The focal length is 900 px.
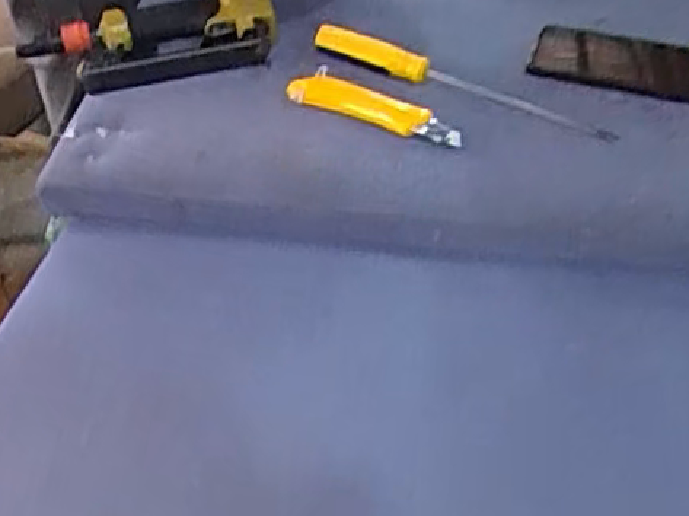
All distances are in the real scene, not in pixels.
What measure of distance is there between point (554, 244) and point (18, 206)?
1.583 meters

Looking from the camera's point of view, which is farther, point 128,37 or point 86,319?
point 128,37

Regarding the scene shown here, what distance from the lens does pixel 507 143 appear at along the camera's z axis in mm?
766

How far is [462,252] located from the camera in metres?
0.725

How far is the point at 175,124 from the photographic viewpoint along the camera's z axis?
0.815 metres

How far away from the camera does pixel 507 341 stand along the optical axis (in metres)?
0.650

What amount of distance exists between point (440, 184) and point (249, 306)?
7.28 inches

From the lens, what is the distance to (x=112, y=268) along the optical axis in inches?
30.21

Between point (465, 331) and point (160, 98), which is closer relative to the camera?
point (465, 331)

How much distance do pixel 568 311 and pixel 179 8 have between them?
0.495 metres

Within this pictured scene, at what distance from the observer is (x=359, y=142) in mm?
784

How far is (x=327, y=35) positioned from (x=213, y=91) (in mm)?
121

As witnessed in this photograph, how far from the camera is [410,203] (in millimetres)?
742

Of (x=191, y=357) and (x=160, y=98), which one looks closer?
(x=191, y=357)

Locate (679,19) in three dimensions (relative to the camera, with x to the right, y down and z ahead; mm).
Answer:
(359, -257, 998)

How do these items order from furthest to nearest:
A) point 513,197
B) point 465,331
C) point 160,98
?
point 160,98, point 513,197, point 465,331

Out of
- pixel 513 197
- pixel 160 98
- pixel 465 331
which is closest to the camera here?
pixel 465 331

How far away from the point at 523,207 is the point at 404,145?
0.376 ft

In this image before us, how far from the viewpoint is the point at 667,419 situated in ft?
2.047

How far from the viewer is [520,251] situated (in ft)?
2.344

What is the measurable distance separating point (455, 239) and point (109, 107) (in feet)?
1.146

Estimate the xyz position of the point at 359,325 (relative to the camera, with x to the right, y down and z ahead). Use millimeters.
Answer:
(11, 51, 683)

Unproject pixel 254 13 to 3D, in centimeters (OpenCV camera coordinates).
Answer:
(-8.9, -24.2, 88.5)
